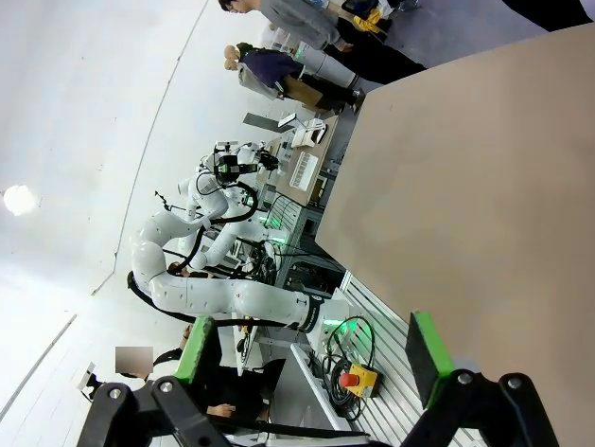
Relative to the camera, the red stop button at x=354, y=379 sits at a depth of 32.8 in.
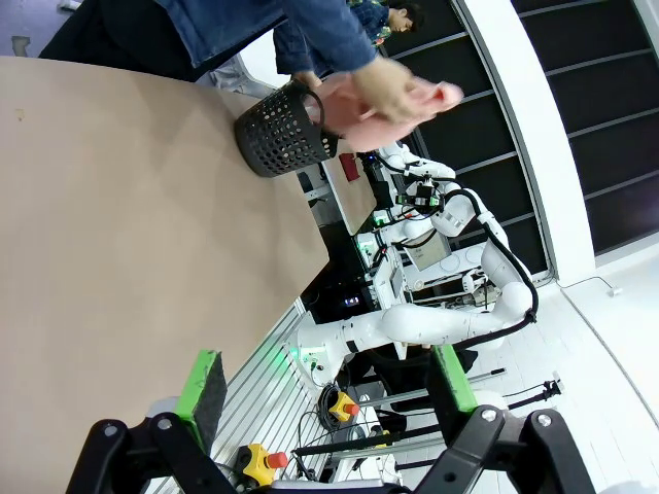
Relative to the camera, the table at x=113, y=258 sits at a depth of 18.0 in.
